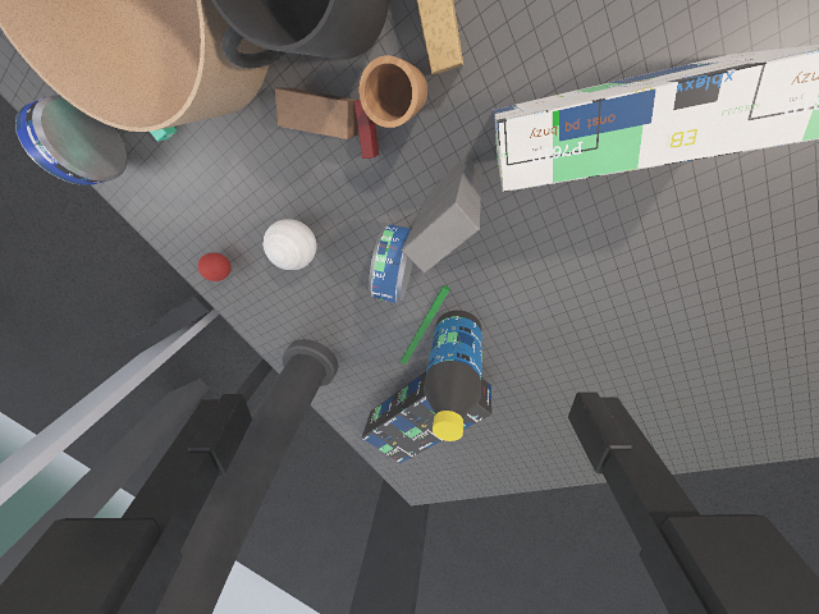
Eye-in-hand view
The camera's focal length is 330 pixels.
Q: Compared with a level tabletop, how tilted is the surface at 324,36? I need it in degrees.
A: 90
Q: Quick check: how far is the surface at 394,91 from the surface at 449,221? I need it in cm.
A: 19.2
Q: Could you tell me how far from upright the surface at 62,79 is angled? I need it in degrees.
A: 3
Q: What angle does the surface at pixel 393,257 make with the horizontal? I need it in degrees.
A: 38
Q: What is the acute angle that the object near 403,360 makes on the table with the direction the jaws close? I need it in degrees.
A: 67
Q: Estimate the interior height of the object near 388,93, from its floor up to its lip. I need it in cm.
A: 7.2
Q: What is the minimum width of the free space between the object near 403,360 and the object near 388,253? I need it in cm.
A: 4.5
